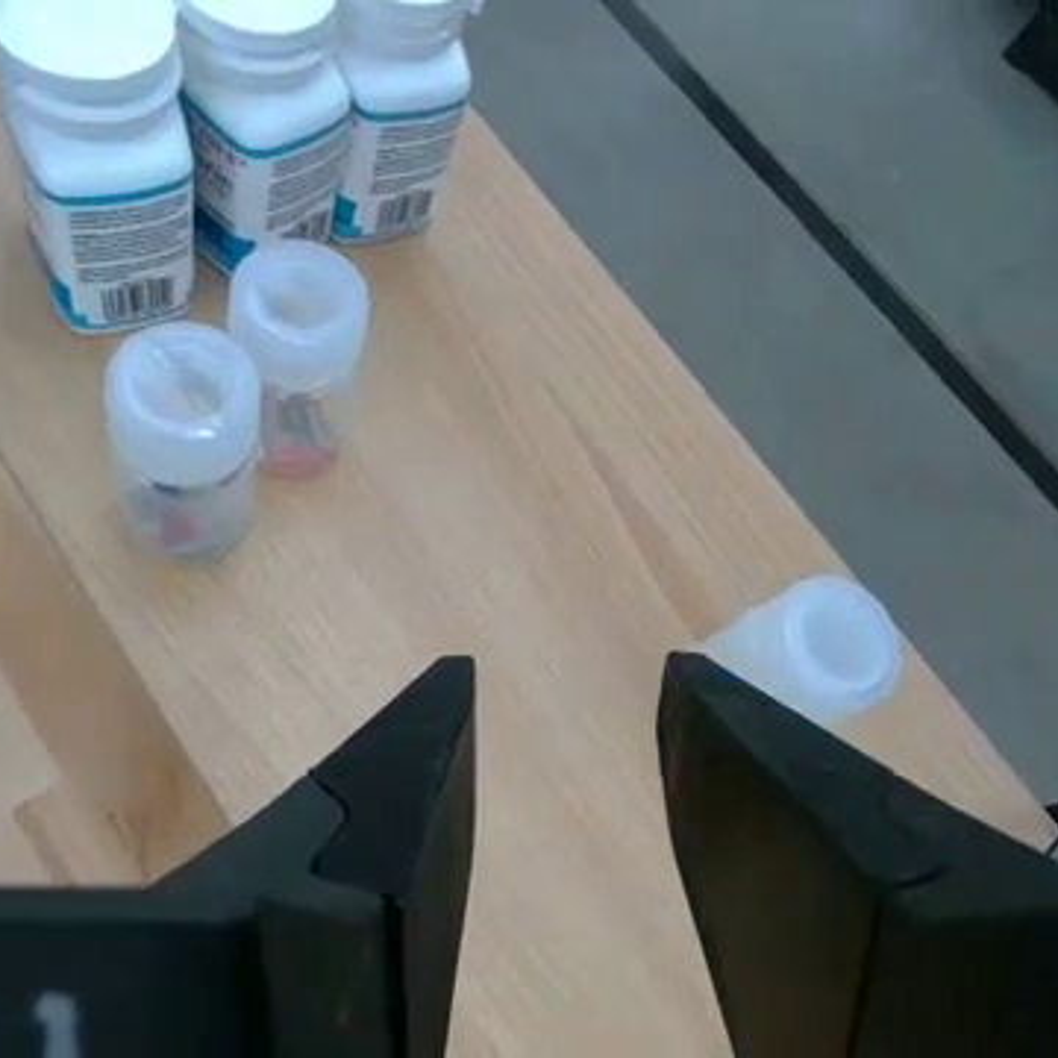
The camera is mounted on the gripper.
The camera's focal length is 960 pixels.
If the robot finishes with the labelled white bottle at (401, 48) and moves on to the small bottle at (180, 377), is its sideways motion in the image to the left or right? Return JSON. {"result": "left"}
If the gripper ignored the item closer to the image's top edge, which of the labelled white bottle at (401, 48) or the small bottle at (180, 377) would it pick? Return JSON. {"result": "the small bottle"}
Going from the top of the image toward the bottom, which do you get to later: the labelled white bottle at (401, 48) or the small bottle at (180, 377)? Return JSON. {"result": "the small bottle"}
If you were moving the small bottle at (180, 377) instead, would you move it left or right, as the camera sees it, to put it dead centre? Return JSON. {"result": "right"}
